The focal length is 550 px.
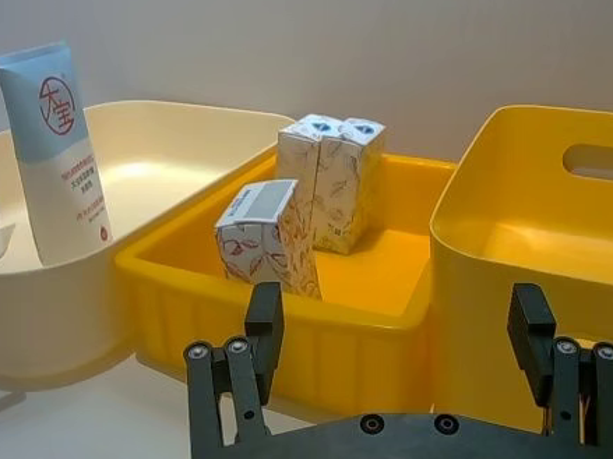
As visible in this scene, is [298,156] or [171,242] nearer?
[171,242]

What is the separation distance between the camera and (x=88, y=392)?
13.08 inches

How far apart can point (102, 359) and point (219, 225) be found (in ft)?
0.414

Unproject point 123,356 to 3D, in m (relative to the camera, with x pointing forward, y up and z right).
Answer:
(0.356, -0.077, -0.111)

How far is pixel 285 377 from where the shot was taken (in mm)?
308

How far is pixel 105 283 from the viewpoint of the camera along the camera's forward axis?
12.82 inches

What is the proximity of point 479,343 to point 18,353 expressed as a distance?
24.9 cm

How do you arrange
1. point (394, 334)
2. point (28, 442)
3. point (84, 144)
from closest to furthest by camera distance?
point (394, 334) → point (28, 442) → point (84, 144)

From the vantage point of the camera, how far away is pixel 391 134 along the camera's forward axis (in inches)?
20.75

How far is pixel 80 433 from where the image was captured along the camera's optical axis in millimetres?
307

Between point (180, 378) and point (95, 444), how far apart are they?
0.185ft

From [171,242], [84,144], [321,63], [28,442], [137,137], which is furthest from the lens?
[137,137]

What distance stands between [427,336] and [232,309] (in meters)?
0.100

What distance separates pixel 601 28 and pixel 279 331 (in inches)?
15.46

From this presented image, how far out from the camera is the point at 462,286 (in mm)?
232

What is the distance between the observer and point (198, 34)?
57.9 cm

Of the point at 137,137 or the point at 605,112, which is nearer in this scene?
the point at 605,112

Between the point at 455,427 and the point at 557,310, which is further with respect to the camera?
the point at 557,310

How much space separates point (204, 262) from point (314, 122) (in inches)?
5.89

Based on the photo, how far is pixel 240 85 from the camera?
58.3 centimetres

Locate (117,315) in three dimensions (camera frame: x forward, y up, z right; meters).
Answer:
(0.342, -0.051, -0.111)

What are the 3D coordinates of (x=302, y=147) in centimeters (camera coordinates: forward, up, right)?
(42.6, 6.4, -0.3)

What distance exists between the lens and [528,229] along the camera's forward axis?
1.588ft
